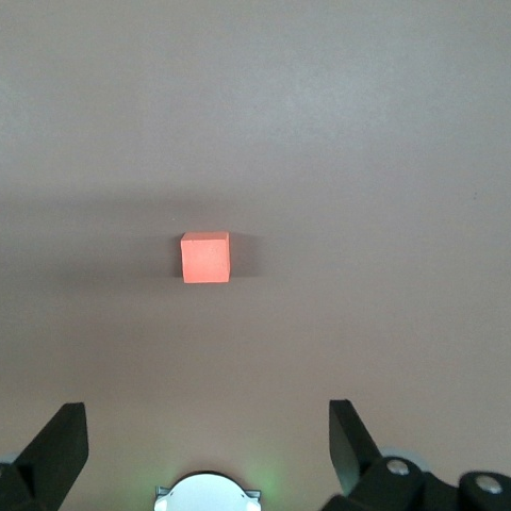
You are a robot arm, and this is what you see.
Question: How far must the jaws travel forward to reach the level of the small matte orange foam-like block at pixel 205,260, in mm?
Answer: 392

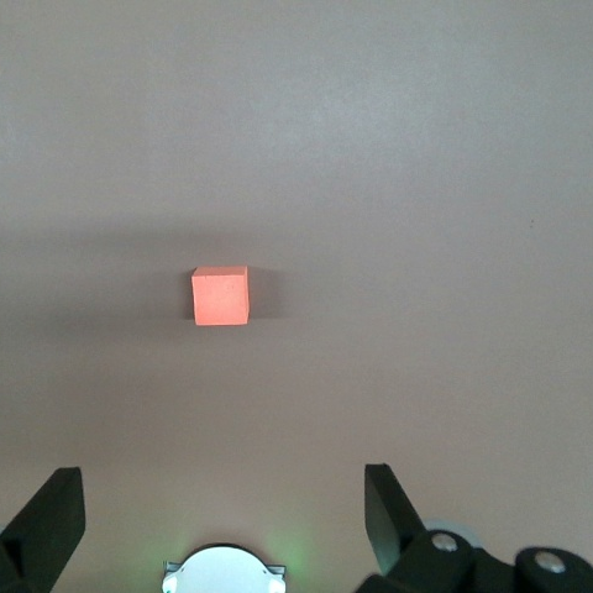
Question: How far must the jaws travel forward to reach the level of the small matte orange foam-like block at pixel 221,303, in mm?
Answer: 397

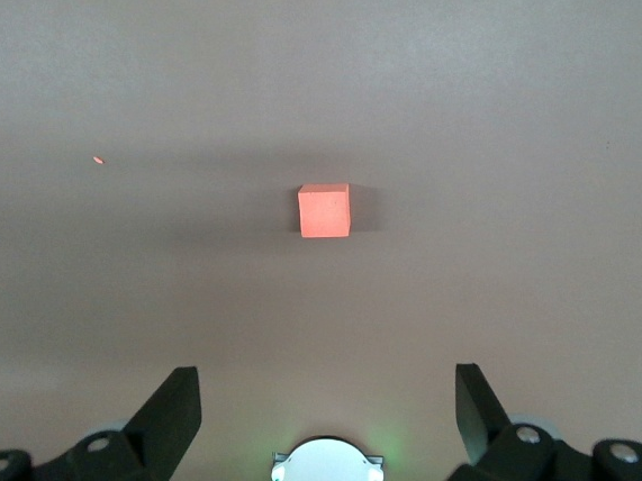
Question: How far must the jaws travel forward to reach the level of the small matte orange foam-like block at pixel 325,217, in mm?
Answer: 397

